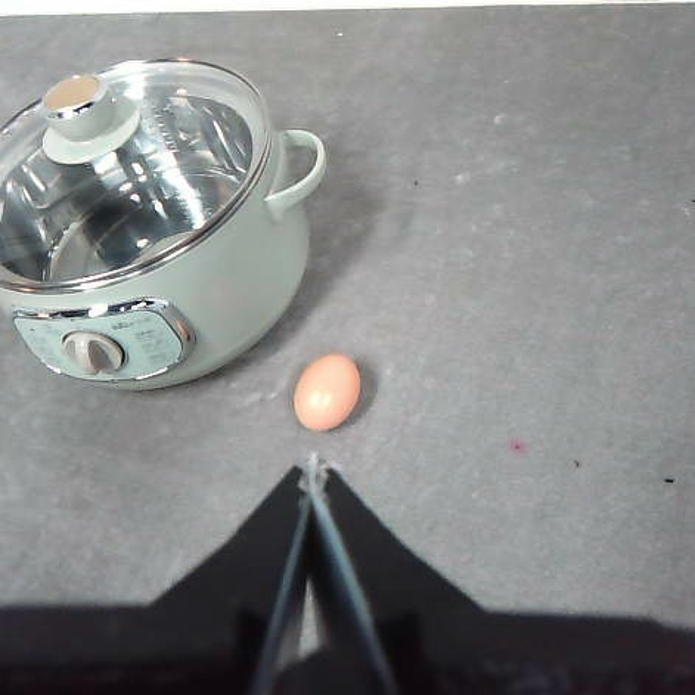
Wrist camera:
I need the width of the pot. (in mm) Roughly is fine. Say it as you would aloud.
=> Two hundred thirty-six millimetres
